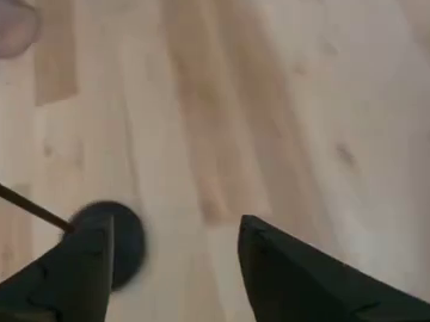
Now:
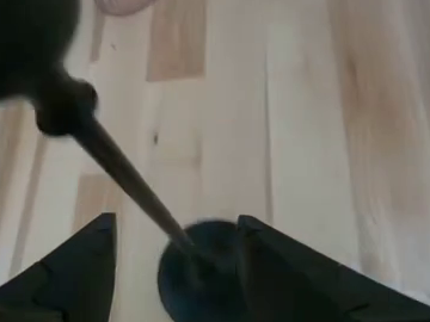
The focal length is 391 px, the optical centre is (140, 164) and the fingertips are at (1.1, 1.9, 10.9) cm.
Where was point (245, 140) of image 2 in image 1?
[113, 137]
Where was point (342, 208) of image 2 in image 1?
[186, 172]
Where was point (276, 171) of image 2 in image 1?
[138, 155]
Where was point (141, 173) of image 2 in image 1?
[39, 181]
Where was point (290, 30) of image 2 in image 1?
[137, 46]
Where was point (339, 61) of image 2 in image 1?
[173, 64]
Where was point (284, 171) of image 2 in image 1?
[143, 154]
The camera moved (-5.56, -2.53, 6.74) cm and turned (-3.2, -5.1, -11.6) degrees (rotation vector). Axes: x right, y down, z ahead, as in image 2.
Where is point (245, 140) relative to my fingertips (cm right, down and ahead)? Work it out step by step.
Same point in image 1: (113, 137)
Lens distortion: small
Without the rotation = (113, 137) rotated by (3.2, 5.1, 11.6) degrees = (156, 114)
Shift in x = 156 - 245 = -89 px
Pixels from centre = 156 - 140 = 16 px
Depth = (focal length * move right - pixels from centre * move ahead) / shift = (391 * (-5.56) - 16 * 6.74) / (-89) = (-2173.96 - 107.84) / (-89) = -2281.8 / (-89) = 25.6 cm
Right of the camera = (x - centre x) * depth / focal length = (245 - 140) * 25.6 / 391 = 6.9 cm
Down from the camera = (y - centre y) * depth / focal length = (140 - 164) * 25.6 / 391 = -1.6 cm
Offset = (right, down, depth) - fingertips = (6.9, -1.6, 25.6) - (1.1, 1.9, 10.9) = (5.8, -3.5, 14.7) cm
Would the fingertips close on that exact spot? no
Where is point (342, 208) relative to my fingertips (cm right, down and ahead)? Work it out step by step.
Same point in image 1: (186, 172)
Lens distortion: small
Without the rotation = (186, 172) rotated by (3.2, 5.1, 11.6) degrees = (221, 163)
Shift in x = 221 - 342 = -121 px
Pixels from centre = 221 - 140 = 81 px
Depth = (focal length * move right - pixels from centre * move ahead) / shift = (391 * (-5.56) - 81 * 6.74) / (-121) = (-2173.96 - 545.94) / (-121) = -2719.9 / (-121) = 22.5 cm
Right of the camera = (x - centre x) * depth / focal length = (342 - 140) * 22.5 / 391 = 11.6 cm
Down from the camera = (y - centre y) * depth / focal length = (208 - 164) * 22.5 / 391 = 2.5 cm
Offset = (right, down, depth) - fingertips = (11.6, 2.5, 22.5) - (1.1, 1.9, 10.9) = (10.5, 0.6, 11.6) cm
Would the fingertips close on that exact spot? no
